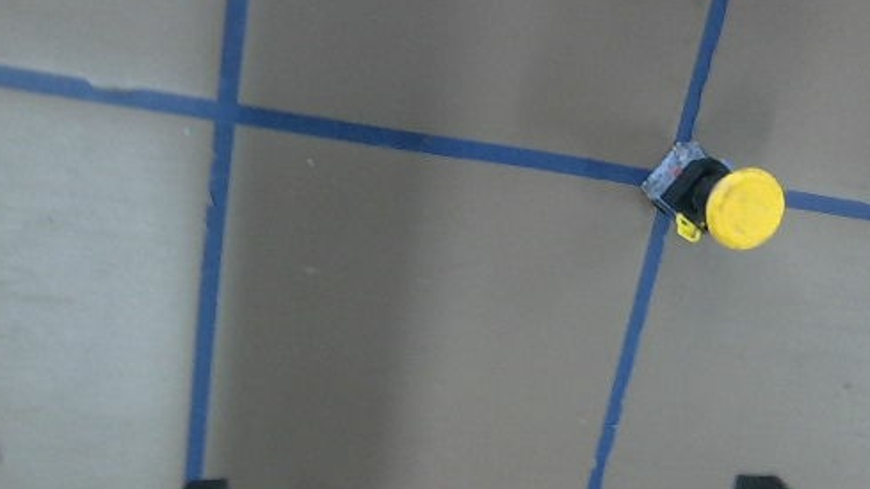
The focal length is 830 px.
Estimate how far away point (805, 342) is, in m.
0.50
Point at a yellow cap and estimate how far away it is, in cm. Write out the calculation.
Position in the image: (748, 198)
Edge pixels: (745, 169), (745, 248)
Apparent span = 248 - 169 = 79 px
Physical span ≈ 3.7 cm
Distance from the camera = focal length × physical span / apparent span = 830 × 3.7 / 79 = 38.9 cm
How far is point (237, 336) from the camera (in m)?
0.44
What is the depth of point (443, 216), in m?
0.44
